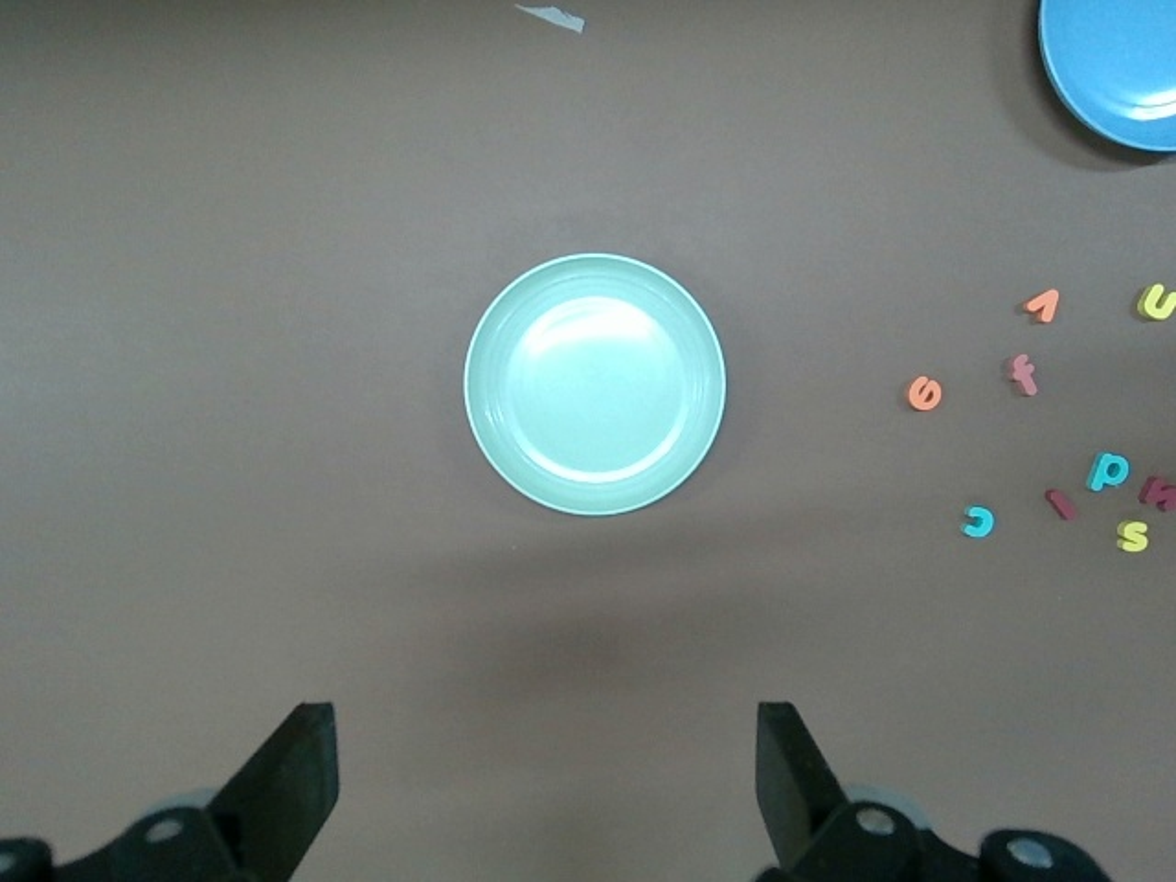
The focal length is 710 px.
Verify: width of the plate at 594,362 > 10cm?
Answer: Yes.
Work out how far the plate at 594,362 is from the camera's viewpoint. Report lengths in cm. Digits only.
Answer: 55.4
